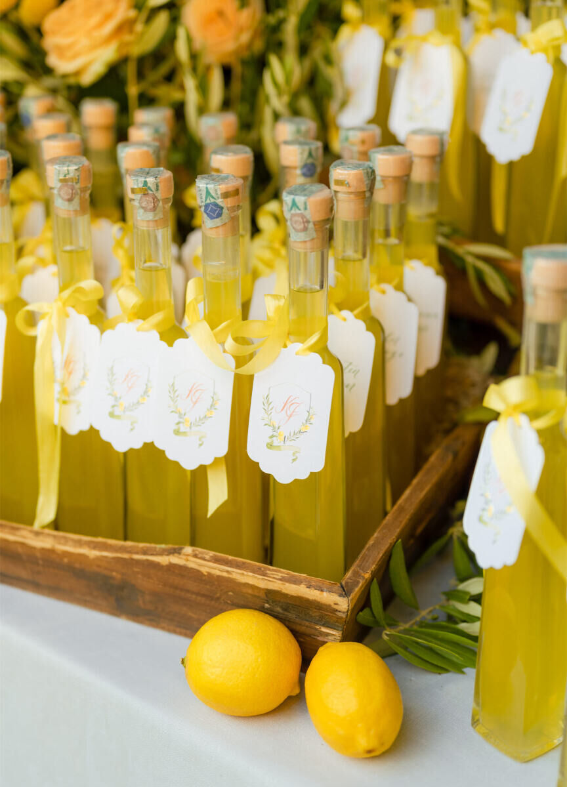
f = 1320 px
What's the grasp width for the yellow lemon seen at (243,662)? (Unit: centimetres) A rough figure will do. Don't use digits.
Six centimetres
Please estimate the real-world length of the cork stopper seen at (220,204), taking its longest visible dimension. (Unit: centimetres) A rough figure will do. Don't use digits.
Four centimetres
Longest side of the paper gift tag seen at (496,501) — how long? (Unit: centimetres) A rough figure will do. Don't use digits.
Eight centimetres
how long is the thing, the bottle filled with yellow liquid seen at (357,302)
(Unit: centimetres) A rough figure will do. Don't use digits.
Twenty-six centimetres
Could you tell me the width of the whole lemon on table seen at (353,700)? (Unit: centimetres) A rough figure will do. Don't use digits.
Five centimetres
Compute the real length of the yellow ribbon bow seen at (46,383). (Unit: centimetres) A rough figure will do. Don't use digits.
Sixteen centimetres
